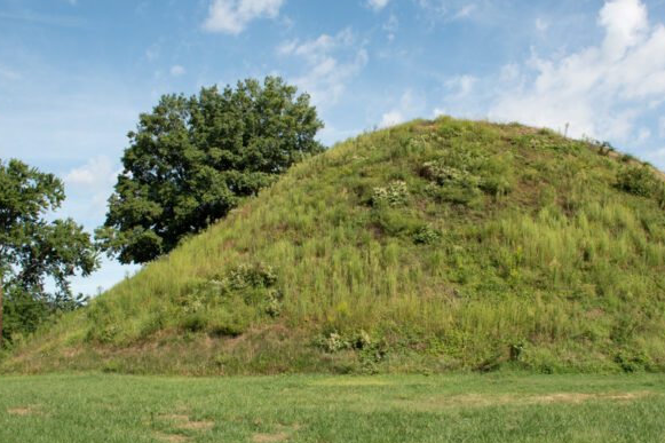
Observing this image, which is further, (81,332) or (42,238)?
(42,238)

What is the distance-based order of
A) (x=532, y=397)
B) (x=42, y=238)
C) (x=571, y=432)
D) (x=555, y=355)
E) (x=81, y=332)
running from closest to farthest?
(x=571, y=432)
(x=532, y=397)
(x=555, y=355)
(x=81, y=332)
(x=42, y=238)

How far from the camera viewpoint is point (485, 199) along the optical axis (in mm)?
22571

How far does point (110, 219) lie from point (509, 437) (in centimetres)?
3265

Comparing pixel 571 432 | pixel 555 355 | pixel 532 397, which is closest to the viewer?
pixel 571 432

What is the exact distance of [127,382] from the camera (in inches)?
585

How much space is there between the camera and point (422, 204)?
22.8 metres

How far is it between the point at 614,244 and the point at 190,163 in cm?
2390

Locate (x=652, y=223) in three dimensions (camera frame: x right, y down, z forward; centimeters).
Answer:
(1009, 6, 2091)

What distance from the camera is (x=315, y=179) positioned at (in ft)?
87.2

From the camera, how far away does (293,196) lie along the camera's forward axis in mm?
25299

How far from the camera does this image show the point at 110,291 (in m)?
23.3

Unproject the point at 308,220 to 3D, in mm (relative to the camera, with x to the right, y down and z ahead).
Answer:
(-801, -34, 23038)

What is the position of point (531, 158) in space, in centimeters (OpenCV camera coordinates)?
(743, -235, 2512)

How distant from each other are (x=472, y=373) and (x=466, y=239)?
646 centimetres

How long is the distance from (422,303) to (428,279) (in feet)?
4.72

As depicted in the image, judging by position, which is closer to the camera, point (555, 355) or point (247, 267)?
point (555, 355)

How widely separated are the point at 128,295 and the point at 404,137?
12469mm

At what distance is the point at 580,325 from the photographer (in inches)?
648

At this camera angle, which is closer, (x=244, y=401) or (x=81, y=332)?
(x=244, y=401)

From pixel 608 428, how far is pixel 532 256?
11689mm

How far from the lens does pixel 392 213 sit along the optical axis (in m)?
22.2

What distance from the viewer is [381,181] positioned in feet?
80.2
